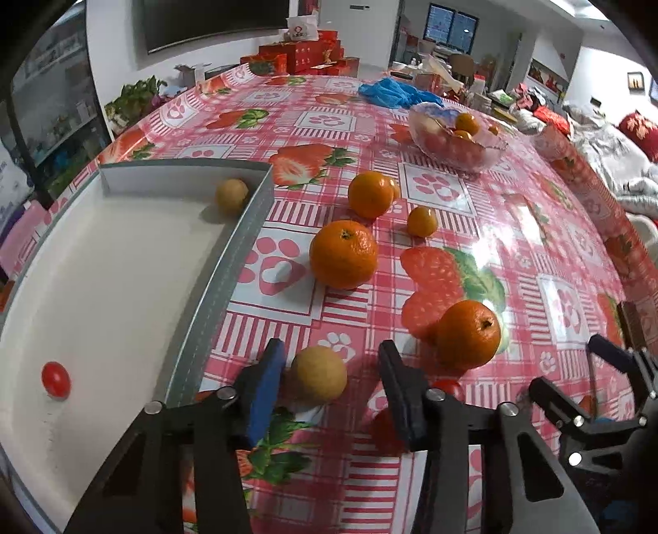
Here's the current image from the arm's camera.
the grey tray located at (229, 262) depth from viewpoint: 0.123 m
pixel (260, 458) camera depth: 0.095 m
lens-to-pixel (265, 372) distance: 0.090 m
